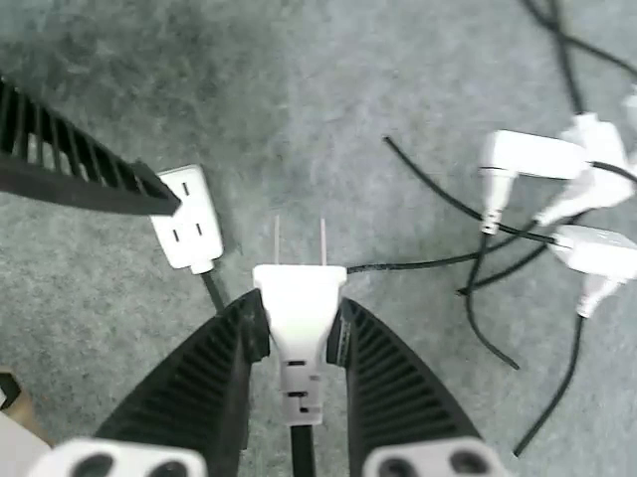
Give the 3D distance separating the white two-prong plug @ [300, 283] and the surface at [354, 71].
approx 16.3 cm
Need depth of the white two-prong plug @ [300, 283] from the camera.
Depth: 12.4 cm.
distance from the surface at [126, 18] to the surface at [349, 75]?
Somewhere around 11.4 cm.
